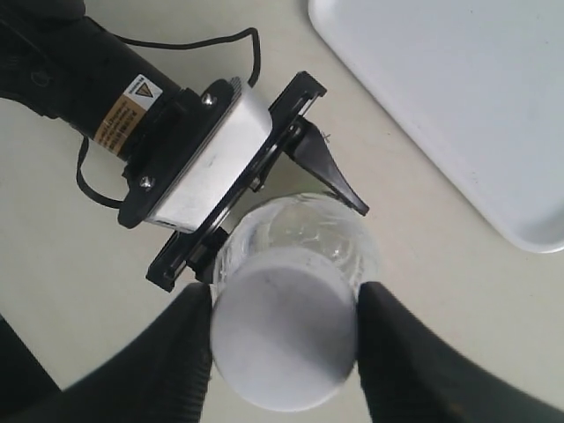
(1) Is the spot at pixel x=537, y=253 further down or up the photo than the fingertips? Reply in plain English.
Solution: The spot at pixel x=537, y=253 is further up in the photo.
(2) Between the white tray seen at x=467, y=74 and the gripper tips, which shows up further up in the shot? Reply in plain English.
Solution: The white tray seen at x=467, y=74 is further up in the shot.
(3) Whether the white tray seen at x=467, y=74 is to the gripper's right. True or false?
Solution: True
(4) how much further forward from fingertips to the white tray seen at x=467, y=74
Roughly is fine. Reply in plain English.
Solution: Counting only the direction the gripper points, the white tray seen at x=467, y=74 is ahead of the jaw tips by 23 centimeters.
